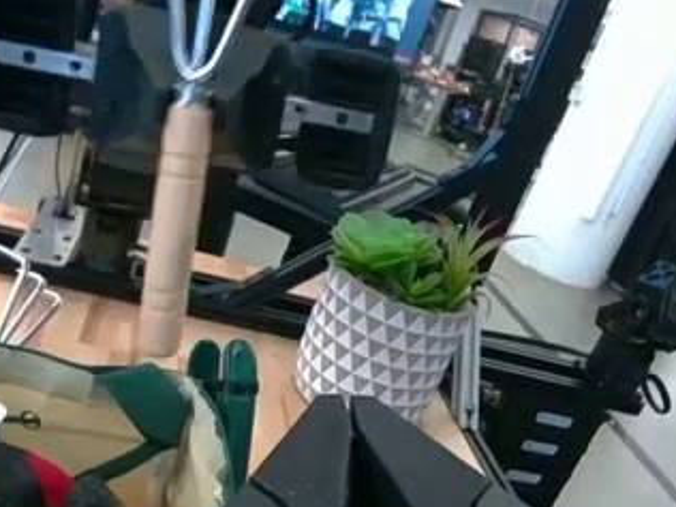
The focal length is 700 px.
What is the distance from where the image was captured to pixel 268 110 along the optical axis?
29.5cm

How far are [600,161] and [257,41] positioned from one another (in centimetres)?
395.3

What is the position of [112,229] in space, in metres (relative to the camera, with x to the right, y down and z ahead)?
(-0.219, -0.023, 0.661)

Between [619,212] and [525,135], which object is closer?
[525,135]

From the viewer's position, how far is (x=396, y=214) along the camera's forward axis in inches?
26.93

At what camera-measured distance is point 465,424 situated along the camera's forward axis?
654 mm

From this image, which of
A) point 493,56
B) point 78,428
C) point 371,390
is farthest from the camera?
point 493,56

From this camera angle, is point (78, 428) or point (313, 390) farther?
point (313, 390)

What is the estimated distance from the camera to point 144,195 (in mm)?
636

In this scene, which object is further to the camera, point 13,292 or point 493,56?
point 493,56

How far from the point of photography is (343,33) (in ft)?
3.854

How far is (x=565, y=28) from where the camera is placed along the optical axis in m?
0.650

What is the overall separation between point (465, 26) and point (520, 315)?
2379 mm

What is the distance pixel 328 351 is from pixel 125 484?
1.055 feet

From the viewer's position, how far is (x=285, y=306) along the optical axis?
2.381ft

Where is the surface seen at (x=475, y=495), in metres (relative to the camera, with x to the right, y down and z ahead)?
(0.014, 0.025, 0.071)

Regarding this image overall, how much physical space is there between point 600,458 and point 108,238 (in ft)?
7.257

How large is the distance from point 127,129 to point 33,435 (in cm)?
12.9

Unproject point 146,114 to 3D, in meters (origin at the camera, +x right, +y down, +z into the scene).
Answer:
(-0.067, -0.048, 0.241)

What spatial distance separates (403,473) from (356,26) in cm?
120.0

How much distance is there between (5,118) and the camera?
0.954 feet

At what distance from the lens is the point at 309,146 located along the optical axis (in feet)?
1.062

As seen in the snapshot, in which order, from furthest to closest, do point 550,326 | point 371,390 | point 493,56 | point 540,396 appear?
point 493,56, point 550,326, point 540,396, point 371,390
